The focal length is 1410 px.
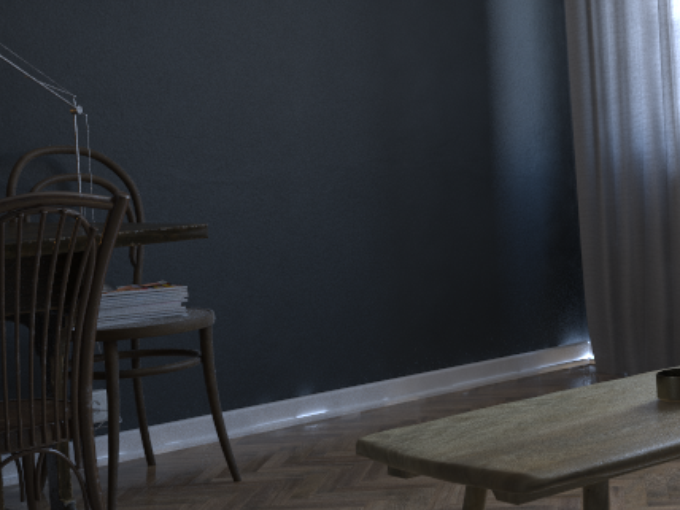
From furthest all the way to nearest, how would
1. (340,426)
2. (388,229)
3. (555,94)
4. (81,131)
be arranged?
(555,94) → (388,229) → (340,426) → (81,131)

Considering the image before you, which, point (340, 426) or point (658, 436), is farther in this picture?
point (340, 426)

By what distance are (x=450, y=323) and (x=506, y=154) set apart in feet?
2.13

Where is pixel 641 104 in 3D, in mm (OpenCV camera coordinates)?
(1035, -519, 4763)

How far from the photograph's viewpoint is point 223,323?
4419 mm

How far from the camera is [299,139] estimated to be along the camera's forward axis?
456 cm

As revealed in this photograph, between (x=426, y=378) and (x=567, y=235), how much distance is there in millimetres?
848

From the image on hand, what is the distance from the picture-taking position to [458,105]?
4.93 m

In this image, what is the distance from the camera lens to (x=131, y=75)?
4220 millimetres

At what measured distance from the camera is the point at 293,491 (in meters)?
3.65

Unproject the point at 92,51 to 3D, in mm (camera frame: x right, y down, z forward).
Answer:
(-711, -591, 4148)

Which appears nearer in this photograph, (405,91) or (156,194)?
(156,194)

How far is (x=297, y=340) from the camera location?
4576 mm

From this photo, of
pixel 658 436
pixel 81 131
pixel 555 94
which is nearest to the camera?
pixel 658 436

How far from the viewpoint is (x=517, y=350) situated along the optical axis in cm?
512

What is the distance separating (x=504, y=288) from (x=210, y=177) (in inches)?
49.6

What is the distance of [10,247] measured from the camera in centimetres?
271

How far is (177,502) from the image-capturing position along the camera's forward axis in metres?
3.64

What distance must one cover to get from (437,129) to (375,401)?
0.96 m

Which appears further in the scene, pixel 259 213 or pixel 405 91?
pixel 405 91

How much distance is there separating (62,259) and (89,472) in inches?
21.6

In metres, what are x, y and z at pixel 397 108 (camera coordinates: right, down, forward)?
(0.20, -0.50, 4.78)

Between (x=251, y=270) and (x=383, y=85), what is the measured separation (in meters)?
0.80
